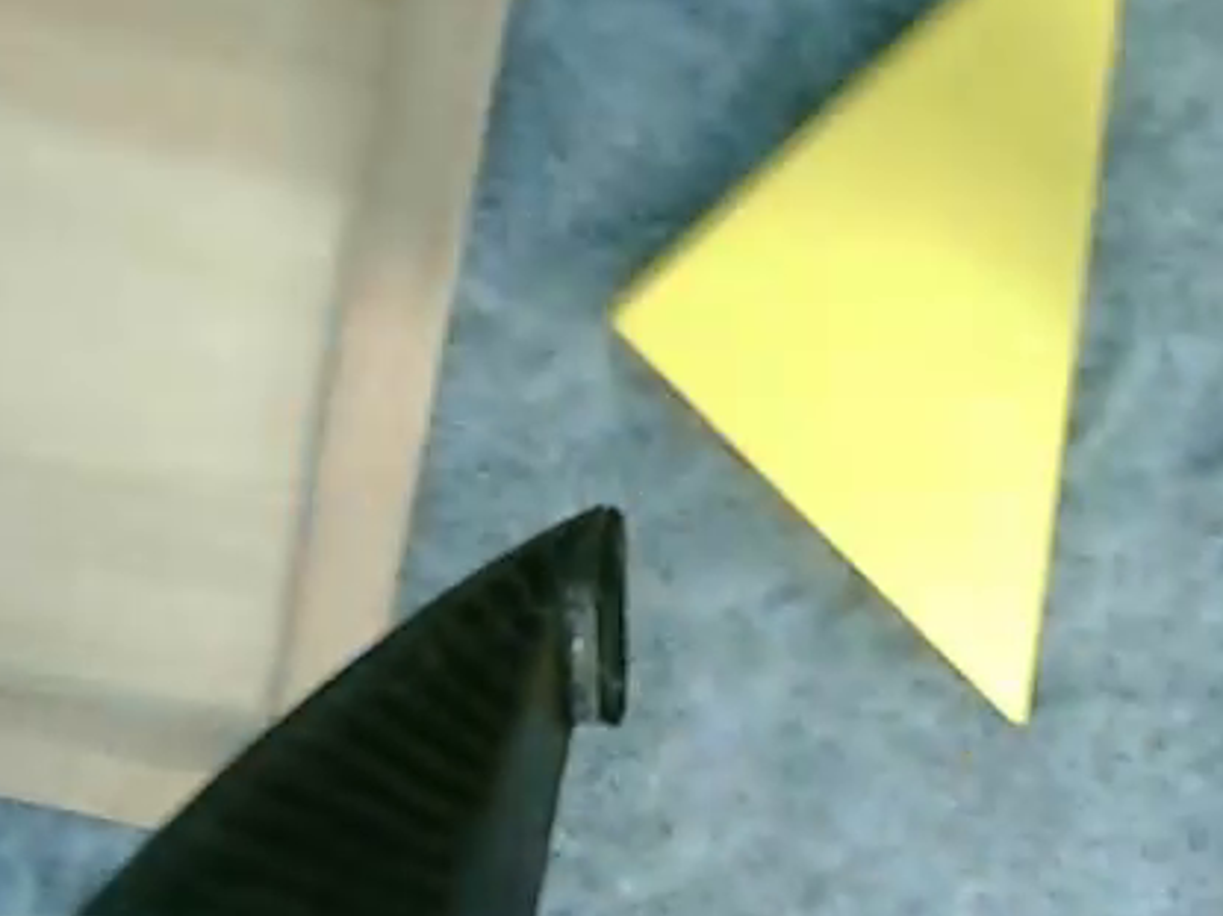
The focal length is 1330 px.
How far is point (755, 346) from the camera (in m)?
0.14
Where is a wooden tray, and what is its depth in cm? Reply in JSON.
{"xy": [131, 25], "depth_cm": 13.7}
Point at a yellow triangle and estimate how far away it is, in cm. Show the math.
Location: (870, 319)
Endpoints: (682, 241), (1080, 292)
Size in pixels = √((1080 - 682)² + (292 - 241)²) = 401 px
Real size ≈ 4.2 cm
Depth = focal length · real size / size in pixels = 1330 · 4.2 / 401 = 13.9 cm
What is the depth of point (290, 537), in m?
0.16
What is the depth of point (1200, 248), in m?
0.15
